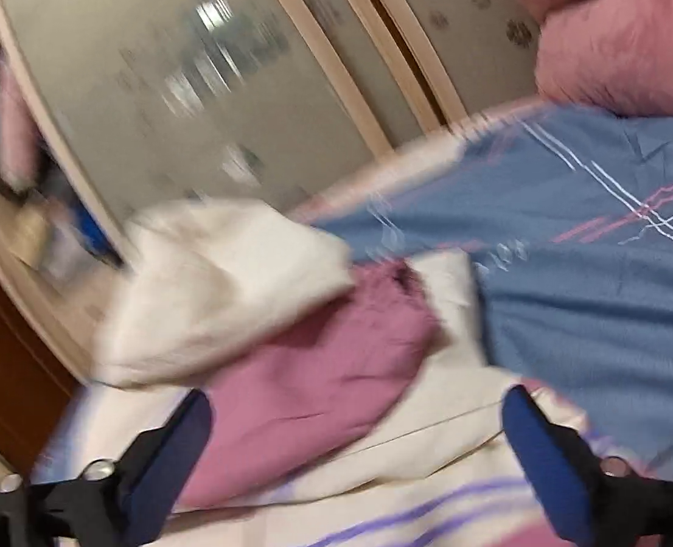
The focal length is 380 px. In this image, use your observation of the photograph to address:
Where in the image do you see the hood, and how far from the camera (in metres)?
(219, 286), 0.334 metres

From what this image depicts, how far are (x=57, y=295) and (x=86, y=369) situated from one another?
0.313 metres

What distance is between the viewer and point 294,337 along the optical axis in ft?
0.889

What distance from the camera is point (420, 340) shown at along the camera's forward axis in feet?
0.697

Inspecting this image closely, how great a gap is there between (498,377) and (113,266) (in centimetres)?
123.3

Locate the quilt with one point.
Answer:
[658,13]

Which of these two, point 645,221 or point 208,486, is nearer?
point 208,486

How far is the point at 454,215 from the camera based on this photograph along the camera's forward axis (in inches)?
17.49

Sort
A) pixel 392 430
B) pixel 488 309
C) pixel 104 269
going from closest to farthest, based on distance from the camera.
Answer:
pixel 392 430
pixel 488 309
pixel 104 269

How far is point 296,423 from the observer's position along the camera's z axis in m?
0.223

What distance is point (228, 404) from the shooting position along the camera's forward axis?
0.252m

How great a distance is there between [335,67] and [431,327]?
2.687 feet

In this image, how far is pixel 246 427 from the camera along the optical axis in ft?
0.767

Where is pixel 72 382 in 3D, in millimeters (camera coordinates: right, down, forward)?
(-1688, 663, 1883)

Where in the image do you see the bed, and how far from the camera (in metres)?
[670, 317], 0.164 metres

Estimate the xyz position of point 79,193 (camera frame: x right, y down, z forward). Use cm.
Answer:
(-77.6, -24.7, 92.1)

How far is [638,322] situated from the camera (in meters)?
0.186

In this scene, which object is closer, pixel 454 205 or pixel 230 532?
pixel 230 532

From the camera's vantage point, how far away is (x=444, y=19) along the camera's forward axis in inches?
30.51

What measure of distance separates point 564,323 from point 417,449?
0.141 metres
